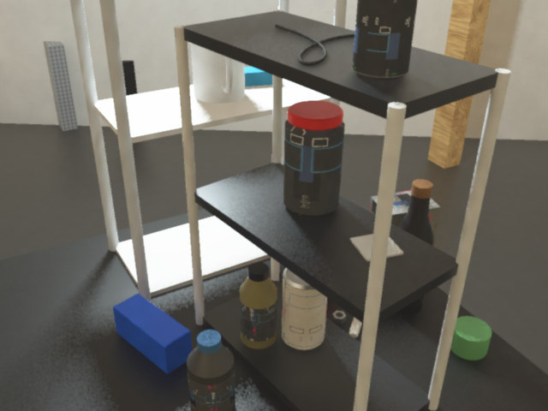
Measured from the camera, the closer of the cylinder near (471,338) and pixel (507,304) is the cylinder near (471,338).
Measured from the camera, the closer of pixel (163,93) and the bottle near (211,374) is the bottle near (211,374).
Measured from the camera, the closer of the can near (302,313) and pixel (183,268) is the can near (302,313).
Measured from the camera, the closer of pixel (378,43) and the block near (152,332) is pixel (378,43).
